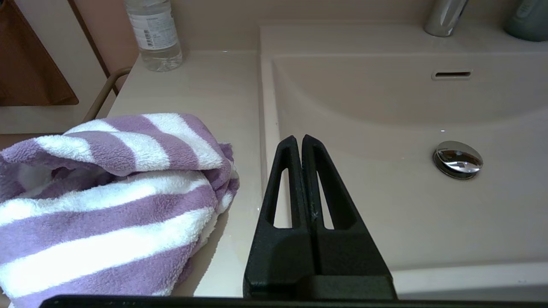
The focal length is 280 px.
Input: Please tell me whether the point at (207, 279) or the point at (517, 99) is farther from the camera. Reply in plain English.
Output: The point at (517, 99), it's more distant.
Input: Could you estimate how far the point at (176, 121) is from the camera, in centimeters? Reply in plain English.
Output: Looks like 27.2cm.
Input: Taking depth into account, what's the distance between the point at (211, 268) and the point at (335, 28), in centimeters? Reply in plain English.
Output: Roughly 42.4cm.
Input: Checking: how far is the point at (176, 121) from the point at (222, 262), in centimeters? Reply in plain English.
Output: Best guess: 14.2cm.
